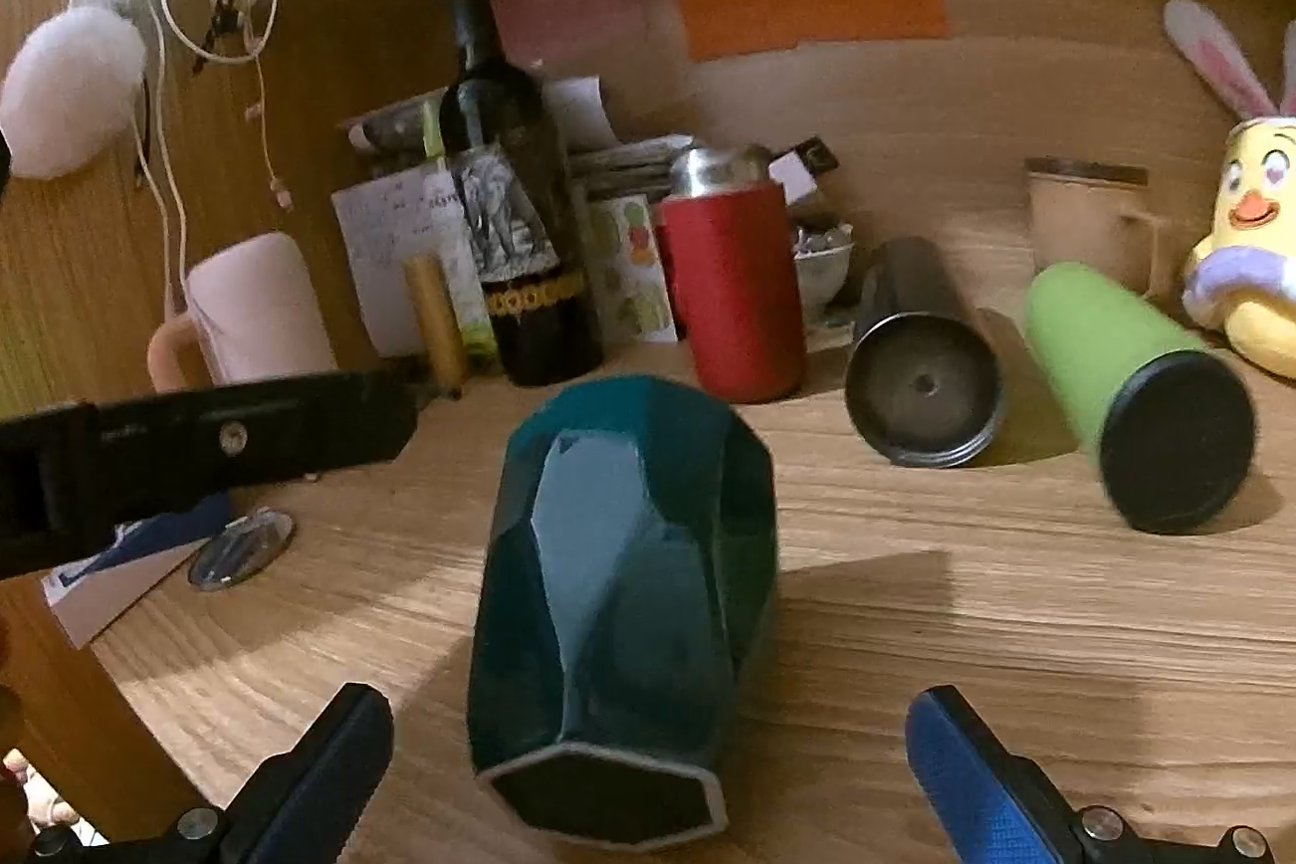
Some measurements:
If a plate must go to the left of both the pink mug seen at (x=261, y=319) and the black flask seen at (x=928, y=368) in the image, which one must it go beside, the pink mug seen at (x=261, y=319) or the black flask seen at (x=928, y=368)?
[A] the pink mug [B] the black flask
-> A
Suppose the wine bottle seen at (x=510, y=199) got nudged directly toward the pink mug seen at (x=261, y=319). Would it move to the left or right in the image?
[A] right [B] left
-> B
Which one, the dark teal faceted cup seen at (x=629, y=597) or the black flask seen at (x=928, y=368), is not the leftmost of the two?
[A] the black flask [B] the dark teal faceted cup
-> A
To make 'the dark teal faceted cup seen at (x=629, y=597) is ___ the camera than the wine bottle seen at (x=510, y=199)' true, which would you put in the blank, closer to or farther from?
[A] farther from [B] closer to
-> B
Pick the item nearer the photo's left edge: the wine bottle seen at (x=510, y=199) or the red flask seen at (x=739, y=299)?
[A] the wine bottle [B] the red flask
-> A
Ranking the objects by how close they appear to the image's bottom edge, closest first, does the dark teal faceted cup seen at (x=629, y=597) rank above the black flask seen at (x=928, y=368)?
[A] yes [B] no
-> A
